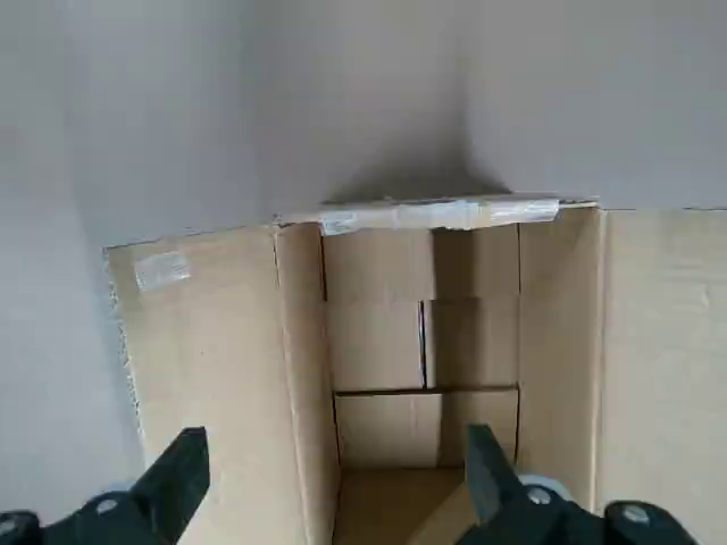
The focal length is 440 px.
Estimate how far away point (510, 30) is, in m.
0.460
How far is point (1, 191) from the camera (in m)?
0.513
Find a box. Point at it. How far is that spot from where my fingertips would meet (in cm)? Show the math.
Where the fingertips would meet: pixel (340, 428), depth ~ 15.6 cm
Box: pixel (239, 317), depth ~ 30.0 cm
Forward = object depth - fingertip depth = 30.0 - 15.6 = 14.4 cm
Right of the fingertips ~ -7.7 cm
Down from the fingertips ~ -2.5 cm
Distance = sqrt(forward**2 + right**2 + down**2) = sqrt(14.4**2 + (-7.7)**2 + (-2.5)**2) = 16.5 cm
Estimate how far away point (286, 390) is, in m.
0.348
